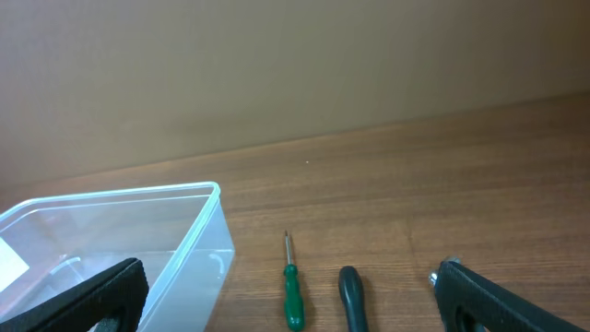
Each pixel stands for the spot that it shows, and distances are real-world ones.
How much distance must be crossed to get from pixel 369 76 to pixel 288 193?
280 millimetres

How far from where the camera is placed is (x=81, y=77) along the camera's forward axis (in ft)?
2.004

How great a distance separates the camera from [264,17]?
52.8cm

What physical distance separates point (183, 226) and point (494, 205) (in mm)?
379

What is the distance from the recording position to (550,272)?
0.269 meters

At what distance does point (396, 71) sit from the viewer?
1.836ft

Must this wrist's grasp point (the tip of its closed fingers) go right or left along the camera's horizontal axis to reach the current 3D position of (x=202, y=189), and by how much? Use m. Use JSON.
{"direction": "left", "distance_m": 0.102}

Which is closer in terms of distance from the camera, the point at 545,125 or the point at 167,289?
the point at 167,289

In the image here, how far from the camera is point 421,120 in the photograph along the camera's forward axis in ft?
1.953

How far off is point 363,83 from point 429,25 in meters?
0.145

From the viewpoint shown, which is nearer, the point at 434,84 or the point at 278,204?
the point at 278,204

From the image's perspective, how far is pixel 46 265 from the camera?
1.370 ft

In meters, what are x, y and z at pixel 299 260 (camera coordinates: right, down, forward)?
(0.008, 0.110, 0.344)

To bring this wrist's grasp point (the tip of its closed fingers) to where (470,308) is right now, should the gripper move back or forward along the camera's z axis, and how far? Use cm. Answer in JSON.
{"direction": "back", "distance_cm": 1.8}

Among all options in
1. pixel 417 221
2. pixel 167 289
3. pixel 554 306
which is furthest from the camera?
pixel 417 221

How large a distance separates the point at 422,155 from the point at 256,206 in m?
0.278

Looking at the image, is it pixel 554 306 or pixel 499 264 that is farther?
pixel 499 264

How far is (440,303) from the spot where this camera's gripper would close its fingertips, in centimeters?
4.7

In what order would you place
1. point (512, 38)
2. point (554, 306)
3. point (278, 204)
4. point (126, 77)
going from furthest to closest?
1. point (126, 77)
2. point (512, 38)
3. point (278, 204)
4. point (554, 306)

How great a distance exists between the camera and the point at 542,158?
414mm

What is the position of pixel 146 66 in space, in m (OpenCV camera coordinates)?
(-0.290, -0.194, 0.589)

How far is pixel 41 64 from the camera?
60.2cm

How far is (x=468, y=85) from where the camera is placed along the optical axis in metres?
0.563

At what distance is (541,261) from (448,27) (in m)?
0.407

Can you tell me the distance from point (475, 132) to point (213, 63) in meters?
0.492

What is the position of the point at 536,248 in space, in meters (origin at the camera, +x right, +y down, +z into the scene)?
(0.242, 0.083, 0.294)

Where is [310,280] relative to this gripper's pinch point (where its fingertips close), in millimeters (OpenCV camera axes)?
(19, 88, 222)
